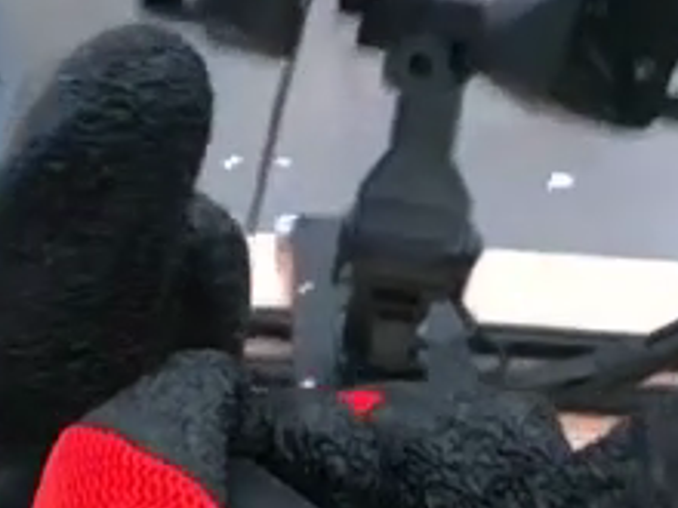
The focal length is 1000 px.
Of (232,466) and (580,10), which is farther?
(580,10)

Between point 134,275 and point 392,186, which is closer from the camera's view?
point 134,275

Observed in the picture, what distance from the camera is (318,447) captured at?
0.389 feet

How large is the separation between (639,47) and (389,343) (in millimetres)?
462

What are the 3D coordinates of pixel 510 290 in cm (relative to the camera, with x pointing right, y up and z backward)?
(13.2, -3.2, -85.6)

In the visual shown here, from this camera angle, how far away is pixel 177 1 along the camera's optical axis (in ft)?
1.058

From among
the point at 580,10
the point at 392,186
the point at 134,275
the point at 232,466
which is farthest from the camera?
the point at 392,186

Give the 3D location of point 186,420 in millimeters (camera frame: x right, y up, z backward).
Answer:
(-15, -17, -99)

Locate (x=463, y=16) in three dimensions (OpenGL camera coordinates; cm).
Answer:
(3.2, 6.5, -29.6)

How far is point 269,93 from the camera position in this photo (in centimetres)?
282.4

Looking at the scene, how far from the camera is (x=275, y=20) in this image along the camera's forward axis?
27.2 cm

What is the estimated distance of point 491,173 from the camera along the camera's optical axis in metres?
2.621

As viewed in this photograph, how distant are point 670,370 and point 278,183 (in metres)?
1.768

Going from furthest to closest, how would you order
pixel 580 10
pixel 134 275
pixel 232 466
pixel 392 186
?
pixel 392 186
pixel 580 10
pixel 134 275
pixel 232 466

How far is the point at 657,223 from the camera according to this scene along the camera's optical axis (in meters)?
2.518

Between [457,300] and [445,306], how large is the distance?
0.010m

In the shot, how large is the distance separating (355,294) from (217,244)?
22.15 inches

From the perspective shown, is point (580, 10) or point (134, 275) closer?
point (134, 275)

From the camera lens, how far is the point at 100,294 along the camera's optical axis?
0.406 feet

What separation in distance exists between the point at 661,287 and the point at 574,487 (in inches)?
31.32

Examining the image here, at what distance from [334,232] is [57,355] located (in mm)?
727

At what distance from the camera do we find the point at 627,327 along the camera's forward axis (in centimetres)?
83.3

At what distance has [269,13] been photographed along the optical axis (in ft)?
0.872
